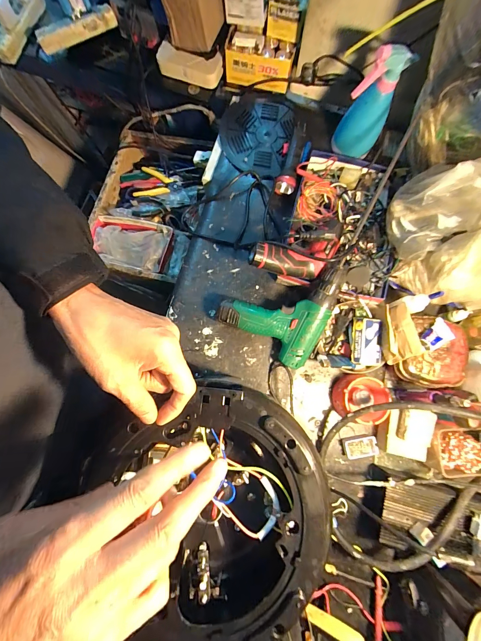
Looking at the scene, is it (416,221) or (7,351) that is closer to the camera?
(7,351)

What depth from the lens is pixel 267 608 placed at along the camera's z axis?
0.884ft

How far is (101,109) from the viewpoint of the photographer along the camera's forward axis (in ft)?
2.919

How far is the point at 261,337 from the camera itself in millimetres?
526

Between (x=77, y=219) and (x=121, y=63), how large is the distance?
0.649 metres

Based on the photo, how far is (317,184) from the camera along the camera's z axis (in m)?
0.549

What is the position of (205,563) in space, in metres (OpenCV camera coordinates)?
(-0.040, 0.283, 0.324)

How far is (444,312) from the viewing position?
52.2cm

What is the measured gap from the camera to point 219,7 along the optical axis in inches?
20.67

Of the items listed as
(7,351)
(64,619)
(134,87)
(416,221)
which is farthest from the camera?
(134,87)

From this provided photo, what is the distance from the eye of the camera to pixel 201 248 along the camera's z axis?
562 mm

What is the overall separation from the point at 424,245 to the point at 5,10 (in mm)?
1045

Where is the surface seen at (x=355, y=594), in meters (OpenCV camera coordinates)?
(0.189, 0.451, 0.459)

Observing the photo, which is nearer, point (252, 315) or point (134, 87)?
point (252, 315)

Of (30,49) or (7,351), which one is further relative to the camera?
(30,49)

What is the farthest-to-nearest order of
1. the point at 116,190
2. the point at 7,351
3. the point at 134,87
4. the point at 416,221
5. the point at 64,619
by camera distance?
1. the point at 116,190
2. the point at 134,87
3. the point at 416,221
4. the point at 7,351
5. the point at 64,619

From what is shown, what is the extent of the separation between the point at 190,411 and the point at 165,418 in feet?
0.109

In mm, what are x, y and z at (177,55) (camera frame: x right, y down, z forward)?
(-137, -577, 607)

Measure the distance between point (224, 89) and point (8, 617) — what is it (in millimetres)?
882

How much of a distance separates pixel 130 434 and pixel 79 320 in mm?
137

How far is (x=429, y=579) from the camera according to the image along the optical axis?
39.6 centimetres

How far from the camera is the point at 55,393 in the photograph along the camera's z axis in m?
0.340

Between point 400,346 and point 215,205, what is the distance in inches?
17.24
